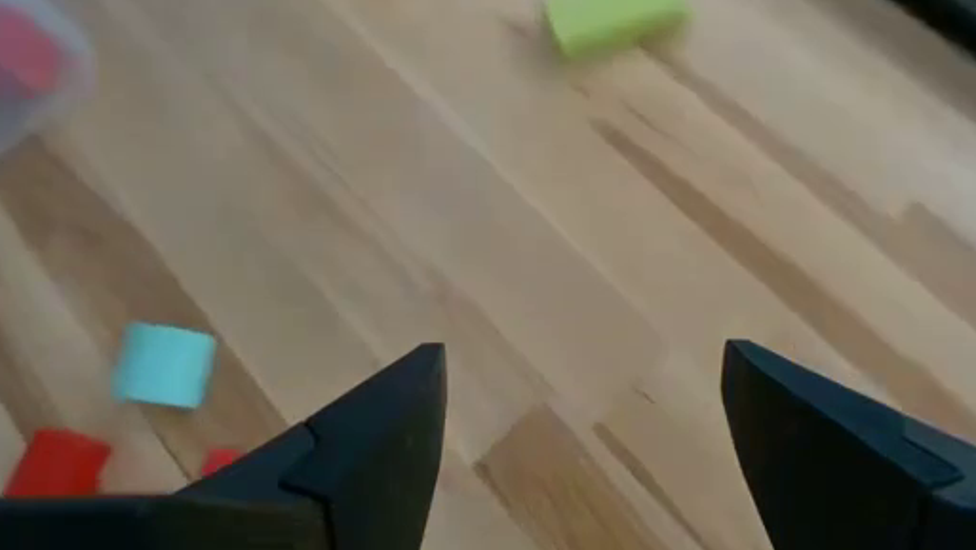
<question>Which would be the incorrect pick if the instruction was 'take the one on the right in this view', the yellow-green bar or the teal cube seen at (164,368)? Answer in JSON.</question>
<answer>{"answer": "the teal cube"}</answer>
<question>Suppose a robot labels objects in order along a horizontal pass, and the yellow-green bar gets an earlier label than the teal cube seen at (164,368). Did it start at the right or left? Answer in JSON.</question>
<answer>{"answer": "right"}</answer>
<question>If pixels are streamed from the bottom row upward, does the teal cube seen at (164,368) arrive before the yellow-green bar? Answer in JSON.</question>
<answer>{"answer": "yes"}</answer>
